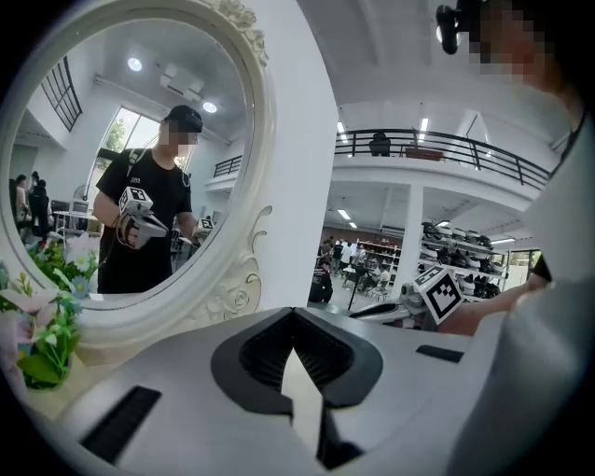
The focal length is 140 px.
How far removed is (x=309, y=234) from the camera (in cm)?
64.3

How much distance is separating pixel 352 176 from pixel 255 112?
260.4 centimetres

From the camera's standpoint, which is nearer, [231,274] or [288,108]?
[231,274]

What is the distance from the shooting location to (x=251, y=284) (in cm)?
33.2

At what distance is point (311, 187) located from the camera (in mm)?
573

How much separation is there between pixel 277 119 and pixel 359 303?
3.260m

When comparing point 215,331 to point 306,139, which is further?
point 306,139

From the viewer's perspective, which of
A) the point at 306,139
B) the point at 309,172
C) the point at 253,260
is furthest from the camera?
the point at 309,172

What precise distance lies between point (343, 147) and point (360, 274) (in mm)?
2706

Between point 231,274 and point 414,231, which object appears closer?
point 231,274

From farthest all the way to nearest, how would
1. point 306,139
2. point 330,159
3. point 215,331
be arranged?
point 330,159, point 306,139, point 215,331

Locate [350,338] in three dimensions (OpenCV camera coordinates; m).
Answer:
(0.027, 0.052, 0.061)

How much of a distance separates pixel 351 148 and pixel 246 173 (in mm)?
3247

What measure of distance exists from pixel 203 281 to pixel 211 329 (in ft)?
0.645

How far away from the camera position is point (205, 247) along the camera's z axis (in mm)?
244

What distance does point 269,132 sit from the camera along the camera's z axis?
0.275 metres

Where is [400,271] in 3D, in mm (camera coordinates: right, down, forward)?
(1681, 540, 1978)

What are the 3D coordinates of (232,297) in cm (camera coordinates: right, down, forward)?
(-14.0, 12.8, 27.5)

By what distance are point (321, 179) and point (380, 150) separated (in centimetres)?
284.6

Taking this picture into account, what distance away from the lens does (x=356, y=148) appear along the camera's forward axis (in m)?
2.639

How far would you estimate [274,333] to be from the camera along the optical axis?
80 millimetres

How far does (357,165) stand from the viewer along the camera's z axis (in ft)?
7.638

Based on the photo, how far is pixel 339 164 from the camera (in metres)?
2.515
